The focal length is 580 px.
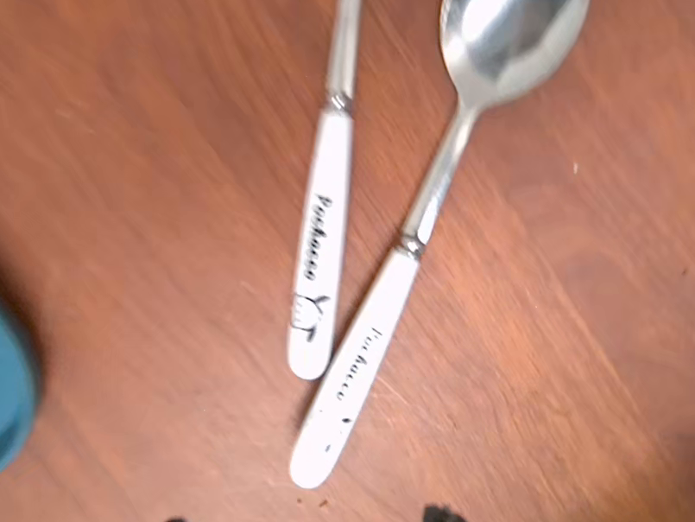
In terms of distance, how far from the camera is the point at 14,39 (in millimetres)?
184

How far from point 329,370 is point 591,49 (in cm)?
12.8

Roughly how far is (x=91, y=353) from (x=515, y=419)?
0.492ft

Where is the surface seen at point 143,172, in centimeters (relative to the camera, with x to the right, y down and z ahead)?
(-6.9, -2.8, 19.1)

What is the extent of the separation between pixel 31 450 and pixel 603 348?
206 millimetres

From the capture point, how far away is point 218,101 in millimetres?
186

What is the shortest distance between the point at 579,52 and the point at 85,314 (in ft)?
0.60

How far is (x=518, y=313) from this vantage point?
7.79 inches

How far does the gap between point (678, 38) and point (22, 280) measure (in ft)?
0.75

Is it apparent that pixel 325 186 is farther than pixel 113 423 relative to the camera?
No

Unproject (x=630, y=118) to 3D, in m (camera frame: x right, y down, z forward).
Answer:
(0.088, -0.042, 0.185)

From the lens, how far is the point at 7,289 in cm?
20.2

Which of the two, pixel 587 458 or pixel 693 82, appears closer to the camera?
pixel 693 82

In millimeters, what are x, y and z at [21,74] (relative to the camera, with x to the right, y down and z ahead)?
(-110, -59, 186)

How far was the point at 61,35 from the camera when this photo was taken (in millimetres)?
183

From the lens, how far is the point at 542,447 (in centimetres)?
20.6

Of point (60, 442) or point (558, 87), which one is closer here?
point (558, 87)

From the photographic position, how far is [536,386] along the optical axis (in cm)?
20.2

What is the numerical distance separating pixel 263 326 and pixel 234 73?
0.263 ft

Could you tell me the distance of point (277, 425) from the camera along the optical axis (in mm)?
209

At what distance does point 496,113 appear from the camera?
0.608 feet
